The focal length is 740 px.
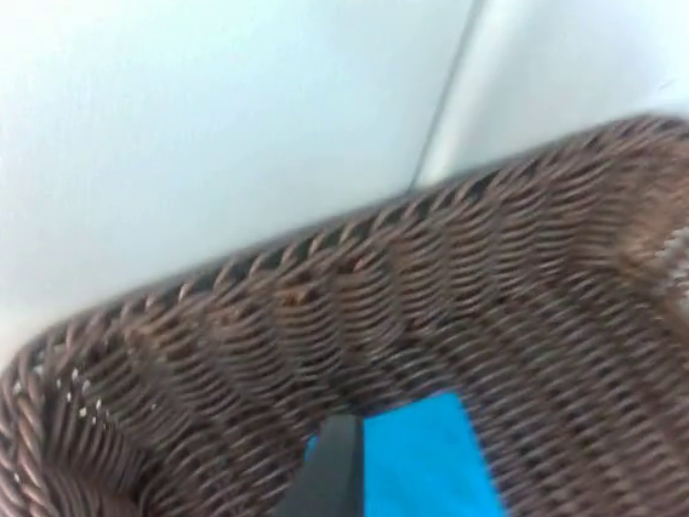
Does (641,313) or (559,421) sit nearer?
(559,421)

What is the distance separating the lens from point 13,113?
167mm

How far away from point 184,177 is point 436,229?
0.320 ft

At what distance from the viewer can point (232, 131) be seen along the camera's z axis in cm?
20.7

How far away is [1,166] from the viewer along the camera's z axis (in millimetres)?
179

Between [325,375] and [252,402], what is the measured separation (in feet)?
0.10

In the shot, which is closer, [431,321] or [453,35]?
[453,35]

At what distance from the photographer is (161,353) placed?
24.8cm

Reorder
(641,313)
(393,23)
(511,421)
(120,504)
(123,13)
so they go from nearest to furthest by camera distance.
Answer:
(123,13) → (393,23) → (120,504) → (511,421) → (641,313)

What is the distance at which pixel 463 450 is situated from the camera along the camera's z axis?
233mm

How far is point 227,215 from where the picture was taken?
241mm

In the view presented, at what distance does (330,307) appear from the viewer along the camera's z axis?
271mm

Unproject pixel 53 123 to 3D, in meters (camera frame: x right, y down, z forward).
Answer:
(-0.068, -0.031, 0.175)

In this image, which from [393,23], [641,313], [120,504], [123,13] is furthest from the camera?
[641,313]

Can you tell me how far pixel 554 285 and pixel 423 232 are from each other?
89 millimetres

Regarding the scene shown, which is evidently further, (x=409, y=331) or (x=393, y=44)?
(x=409, y=331)

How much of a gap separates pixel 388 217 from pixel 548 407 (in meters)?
0.11

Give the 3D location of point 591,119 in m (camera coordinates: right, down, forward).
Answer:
(0.099, -0.056, 0.299)

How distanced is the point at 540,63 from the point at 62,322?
17.8 centimetres

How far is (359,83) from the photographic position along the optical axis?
21.4cm

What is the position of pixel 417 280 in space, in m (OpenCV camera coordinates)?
(0.028, 0.009, 0.284)

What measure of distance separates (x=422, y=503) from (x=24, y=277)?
5.32 inches

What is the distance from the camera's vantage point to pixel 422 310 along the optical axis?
0.980 ft
